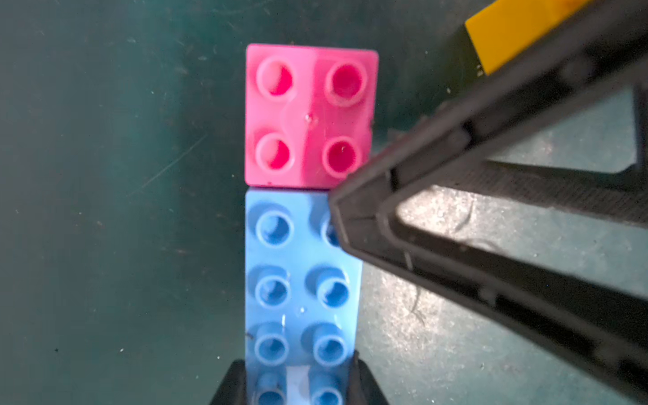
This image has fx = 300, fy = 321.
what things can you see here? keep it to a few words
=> pink, blue and yellow bricks, black gripper parts
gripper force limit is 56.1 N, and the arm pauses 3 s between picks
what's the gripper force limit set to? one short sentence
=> the gripper force limit is 56.1 N.
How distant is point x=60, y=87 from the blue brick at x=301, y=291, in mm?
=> About 122 millimetres, straight-line.
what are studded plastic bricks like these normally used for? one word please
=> building
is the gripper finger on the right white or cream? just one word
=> black
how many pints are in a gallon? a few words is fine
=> eight pints
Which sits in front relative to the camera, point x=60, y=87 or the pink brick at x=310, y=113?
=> The pink brick at x=310, y=113, by the look of it.
